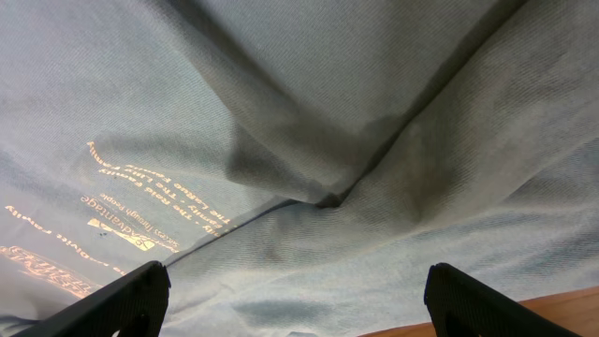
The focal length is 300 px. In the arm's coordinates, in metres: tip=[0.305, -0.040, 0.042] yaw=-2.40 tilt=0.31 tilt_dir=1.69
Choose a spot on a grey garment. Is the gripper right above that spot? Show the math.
Grey garment: at (375, 127)
Where the gripper would land: (316, 184)
Error right in the picture ≈ 0.020 m
Error up in the picture ≈ 0.026 m
Picture right, in the arm's axes = (cos(yaw), sin(yaw)) = (cos(-2.40), sin(-2.40)) = (-0.737, -0.675)
Picture up, in the arm's axes = (-sin(yaw), cos(yaw)) = (0.675, -0.737)
Move = error right × picture right + error up × picture up = 0.020 × (-0.737, -0.675) + 0.026 × (0.675, -0.737) = (0.003, -0.033) m
Goal = tip + move = (0.305, -0.040) + (0.003, -0.033) = (0.308, -0.073) m
Length of the move = √(0.003² + (-0.033)²) = 0.033 m
Lined up (within 0.02 m)? 0.033 ≥ 0.02, so no
